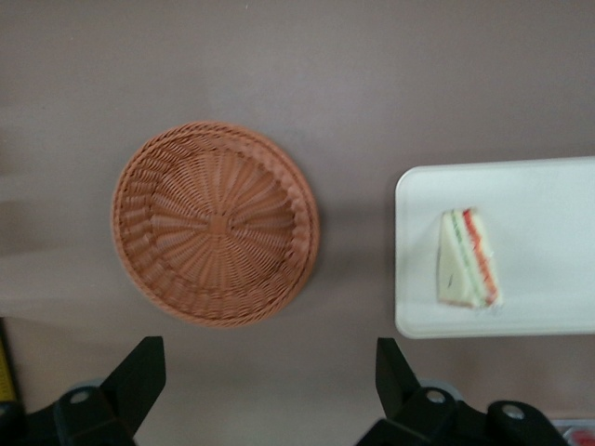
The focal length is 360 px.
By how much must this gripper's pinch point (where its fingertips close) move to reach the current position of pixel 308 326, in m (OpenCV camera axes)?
(0.025, 0.107, 0.419)

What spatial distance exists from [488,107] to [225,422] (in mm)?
658

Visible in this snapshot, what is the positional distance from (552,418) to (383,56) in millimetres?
637

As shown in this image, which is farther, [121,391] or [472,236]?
[472,236]

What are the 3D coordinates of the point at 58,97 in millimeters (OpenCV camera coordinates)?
(-355, -192, 525)

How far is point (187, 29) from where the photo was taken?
1.627 ft

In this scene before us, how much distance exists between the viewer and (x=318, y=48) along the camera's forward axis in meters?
0.492

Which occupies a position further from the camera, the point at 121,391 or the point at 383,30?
the point at 383,30

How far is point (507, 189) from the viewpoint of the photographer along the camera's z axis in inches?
20.36

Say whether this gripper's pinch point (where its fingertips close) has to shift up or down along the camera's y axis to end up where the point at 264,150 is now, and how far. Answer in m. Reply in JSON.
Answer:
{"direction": "up", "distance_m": 0.154}

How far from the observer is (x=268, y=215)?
1.734 feet

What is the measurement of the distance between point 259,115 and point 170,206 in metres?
0.189

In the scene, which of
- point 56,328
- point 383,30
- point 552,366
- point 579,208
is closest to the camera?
point 383,30

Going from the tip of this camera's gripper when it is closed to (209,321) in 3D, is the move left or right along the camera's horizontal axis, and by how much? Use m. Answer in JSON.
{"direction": "left", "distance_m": 0.122}

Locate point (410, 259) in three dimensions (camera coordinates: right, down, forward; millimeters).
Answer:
(168, 48, 548)

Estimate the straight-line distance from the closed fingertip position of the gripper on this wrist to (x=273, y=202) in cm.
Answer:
37.2

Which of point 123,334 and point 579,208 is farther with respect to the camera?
point 123,334

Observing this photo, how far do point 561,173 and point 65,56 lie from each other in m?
0.727

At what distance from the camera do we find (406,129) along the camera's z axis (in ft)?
1.668

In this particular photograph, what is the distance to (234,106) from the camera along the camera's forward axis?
1.685 ft

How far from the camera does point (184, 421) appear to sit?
63.8cm

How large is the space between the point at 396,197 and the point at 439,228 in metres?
0.083

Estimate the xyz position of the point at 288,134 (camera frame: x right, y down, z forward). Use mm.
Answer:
(-16, -134, 518)

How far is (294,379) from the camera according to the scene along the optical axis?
606 millimetres

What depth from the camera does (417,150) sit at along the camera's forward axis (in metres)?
0.514

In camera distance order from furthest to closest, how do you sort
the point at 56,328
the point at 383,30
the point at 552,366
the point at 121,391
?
the point at 56,328 > the point at 552,366 > the point at 383,30 > the point at 121,391

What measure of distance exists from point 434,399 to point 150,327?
588 mm
